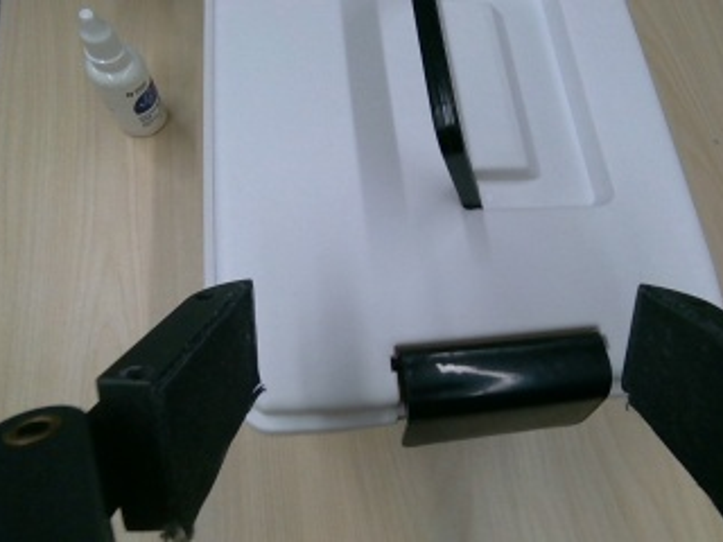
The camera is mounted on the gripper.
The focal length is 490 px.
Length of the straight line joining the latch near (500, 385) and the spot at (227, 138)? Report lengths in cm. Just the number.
11.8
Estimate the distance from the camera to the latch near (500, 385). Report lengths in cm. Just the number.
14.6
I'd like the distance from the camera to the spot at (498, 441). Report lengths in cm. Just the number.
28.5
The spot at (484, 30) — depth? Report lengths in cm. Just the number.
19.4
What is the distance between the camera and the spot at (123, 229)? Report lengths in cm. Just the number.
30.3
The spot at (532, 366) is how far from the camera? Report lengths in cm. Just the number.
14.8
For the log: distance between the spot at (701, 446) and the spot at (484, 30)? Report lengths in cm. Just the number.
17.3
